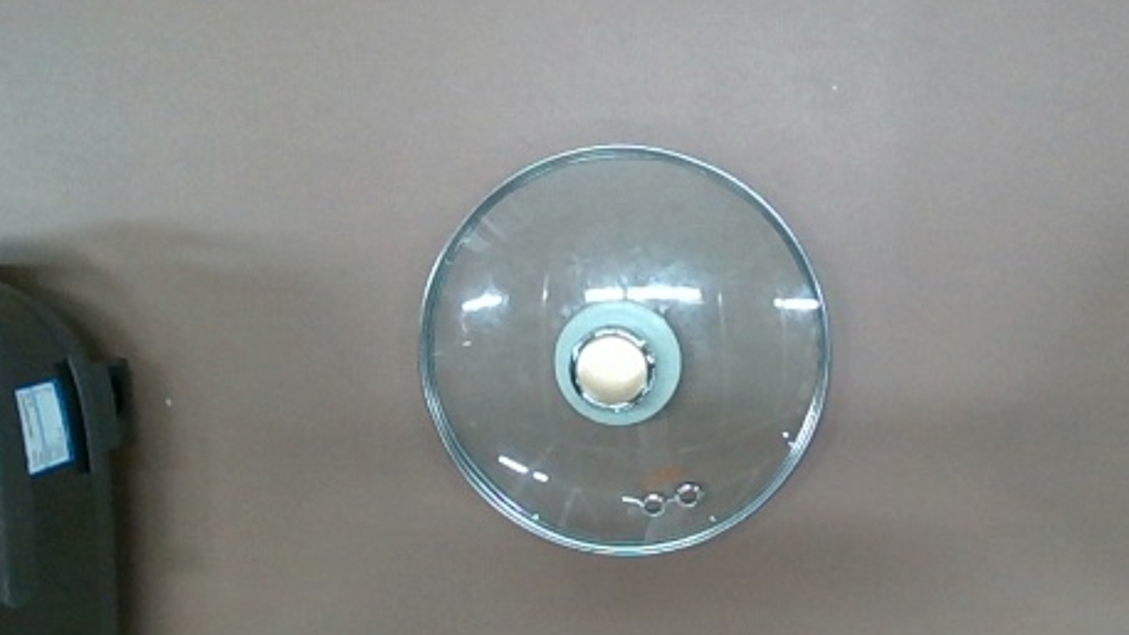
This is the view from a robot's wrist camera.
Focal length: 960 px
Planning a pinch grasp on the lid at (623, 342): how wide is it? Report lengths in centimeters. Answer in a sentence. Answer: That'd be about 23.9 cm.
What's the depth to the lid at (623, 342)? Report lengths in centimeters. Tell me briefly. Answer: Roughly 50.4 cm.
